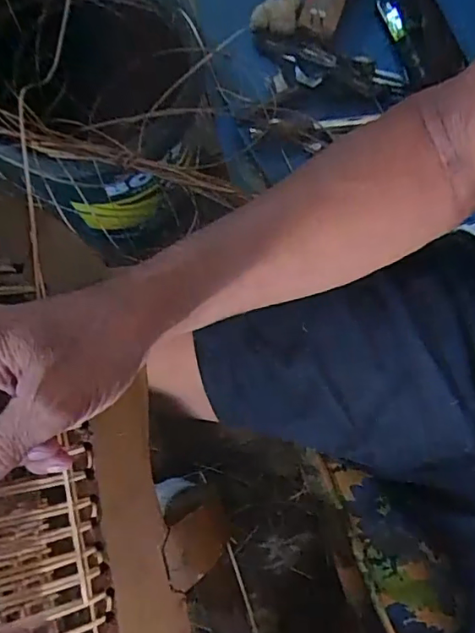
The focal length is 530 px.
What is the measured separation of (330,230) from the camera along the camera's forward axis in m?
0.31

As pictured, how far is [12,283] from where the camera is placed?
315 mm

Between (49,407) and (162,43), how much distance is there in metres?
0.68

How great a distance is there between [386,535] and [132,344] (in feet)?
1.00

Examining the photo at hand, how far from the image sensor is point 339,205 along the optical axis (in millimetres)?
311

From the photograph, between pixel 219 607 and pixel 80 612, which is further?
pixel 219 607

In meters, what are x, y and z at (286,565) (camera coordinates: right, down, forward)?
(0.074, 0.380, 0.777)

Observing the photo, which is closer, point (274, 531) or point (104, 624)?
point (104, 624)

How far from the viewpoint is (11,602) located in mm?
273

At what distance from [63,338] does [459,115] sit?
24.9 cm

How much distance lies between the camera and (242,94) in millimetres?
695

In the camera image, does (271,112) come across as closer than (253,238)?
No

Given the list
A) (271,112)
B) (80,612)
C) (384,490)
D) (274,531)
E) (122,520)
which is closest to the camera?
(80,612)

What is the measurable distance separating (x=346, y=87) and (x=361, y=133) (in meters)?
0.42

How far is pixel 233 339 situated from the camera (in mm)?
384

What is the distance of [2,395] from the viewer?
25.3 cm

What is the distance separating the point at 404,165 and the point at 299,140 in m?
0.44

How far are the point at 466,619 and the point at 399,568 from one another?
6.3 centimetres

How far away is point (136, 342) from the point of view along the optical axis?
261mm

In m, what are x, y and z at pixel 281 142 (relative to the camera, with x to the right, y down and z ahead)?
(0.058, -0.227, 0.728)

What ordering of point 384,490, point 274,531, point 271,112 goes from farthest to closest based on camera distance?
point 274,531, point 271,112, point 384,490

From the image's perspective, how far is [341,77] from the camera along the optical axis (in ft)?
2.36

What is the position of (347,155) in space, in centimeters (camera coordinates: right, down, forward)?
(6.6, -9.5, 32.9)
